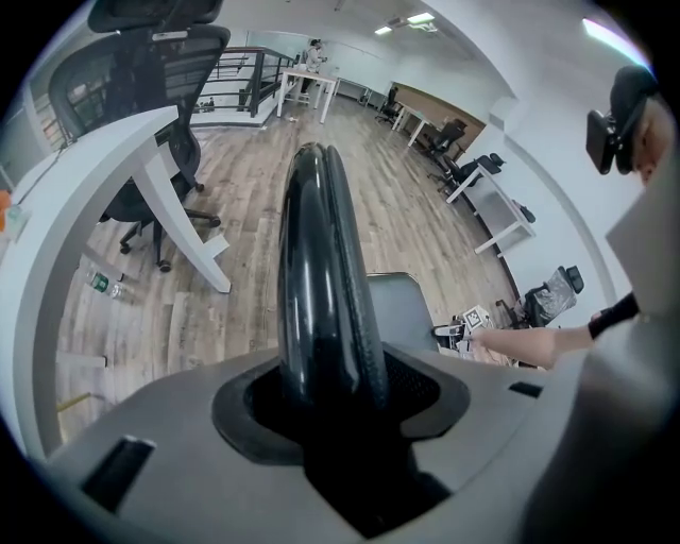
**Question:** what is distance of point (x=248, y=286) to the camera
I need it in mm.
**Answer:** 782

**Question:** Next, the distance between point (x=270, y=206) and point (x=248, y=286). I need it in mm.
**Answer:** 608

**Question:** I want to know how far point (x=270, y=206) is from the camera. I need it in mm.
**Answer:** 1057

